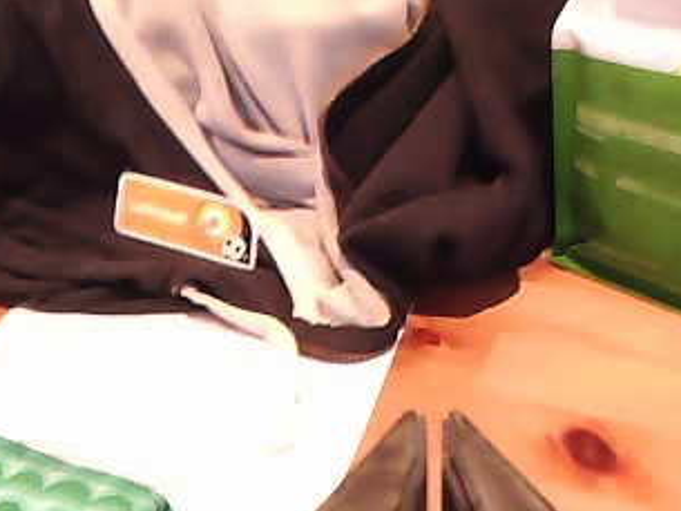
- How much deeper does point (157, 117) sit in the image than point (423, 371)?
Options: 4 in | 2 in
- 4 in
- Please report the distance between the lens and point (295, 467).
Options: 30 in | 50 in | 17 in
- 17 in
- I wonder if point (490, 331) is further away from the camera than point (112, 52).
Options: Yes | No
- No
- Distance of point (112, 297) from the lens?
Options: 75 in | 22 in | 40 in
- 22 in
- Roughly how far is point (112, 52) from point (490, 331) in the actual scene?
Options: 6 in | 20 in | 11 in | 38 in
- 11 in
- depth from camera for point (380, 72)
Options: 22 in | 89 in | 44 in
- 22 in
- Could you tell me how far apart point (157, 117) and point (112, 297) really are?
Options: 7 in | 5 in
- 5 in
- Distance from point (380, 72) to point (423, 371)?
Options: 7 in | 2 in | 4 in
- 7 in
